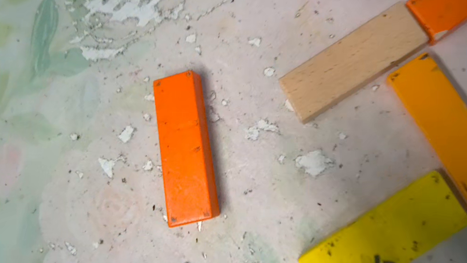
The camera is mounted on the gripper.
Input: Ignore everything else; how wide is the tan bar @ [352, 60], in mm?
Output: 31
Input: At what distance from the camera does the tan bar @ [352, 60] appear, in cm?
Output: 19.4
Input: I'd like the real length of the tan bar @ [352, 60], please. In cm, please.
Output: 9.0
